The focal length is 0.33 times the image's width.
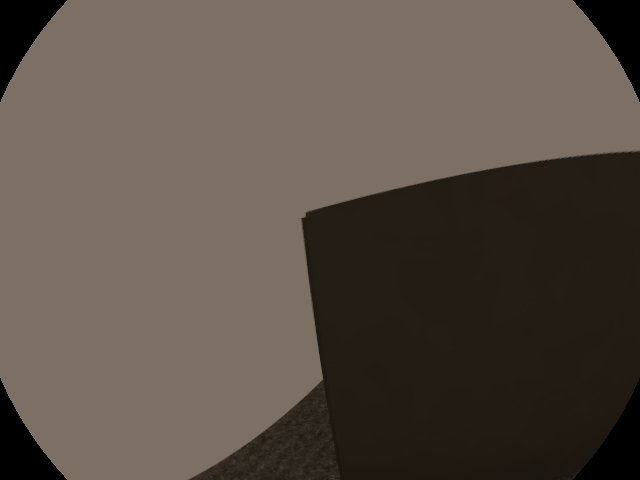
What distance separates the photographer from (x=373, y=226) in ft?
2.88

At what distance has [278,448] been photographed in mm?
1464

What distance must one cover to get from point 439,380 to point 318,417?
224.4 cm

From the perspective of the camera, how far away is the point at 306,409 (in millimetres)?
2253

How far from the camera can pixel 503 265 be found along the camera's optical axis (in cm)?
59.7

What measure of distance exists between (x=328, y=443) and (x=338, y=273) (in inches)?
85.11

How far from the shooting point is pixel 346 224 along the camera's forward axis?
3.082ft

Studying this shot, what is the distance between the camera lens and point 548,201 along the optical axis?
0.48 meters

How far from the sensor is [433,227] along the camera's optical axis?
753 mm

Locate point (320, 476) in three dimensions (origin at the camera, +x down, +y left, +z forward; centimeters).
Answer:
(218.6, -0.5, 104.2)

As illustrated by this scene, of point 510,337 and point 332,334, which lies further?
point 332,334

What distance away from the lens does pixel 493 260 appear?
0.62 meters

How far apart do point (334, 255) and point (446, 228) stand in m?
0.51

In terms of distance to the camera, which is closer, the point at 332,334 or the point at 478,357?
the point at 478,357

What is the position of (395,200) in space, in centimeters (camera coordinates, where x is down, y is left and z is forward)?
(-16.6, -31.7, 83.4)

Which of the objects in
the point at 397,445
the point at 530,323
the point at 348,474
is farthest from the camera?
the point at 348,474

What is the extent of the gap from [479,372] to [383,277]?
64.4 centimetres

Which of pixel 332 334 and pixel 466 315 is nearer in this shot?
pixel 466 315

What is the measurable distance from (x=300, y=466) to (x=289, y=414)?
99.3 cm

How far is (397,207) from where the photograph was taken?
829 mm

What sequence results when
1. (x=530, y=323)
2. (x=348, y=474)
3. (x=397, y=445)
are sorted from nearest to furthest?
(x=530, y=323)
(x=397, y=445)
(x=348, y=474)

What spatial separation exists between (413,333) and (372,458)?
95.5 centimetres

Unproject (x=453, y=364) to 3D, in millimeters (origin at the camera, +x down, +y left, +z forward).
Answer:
(532, -570, 659)
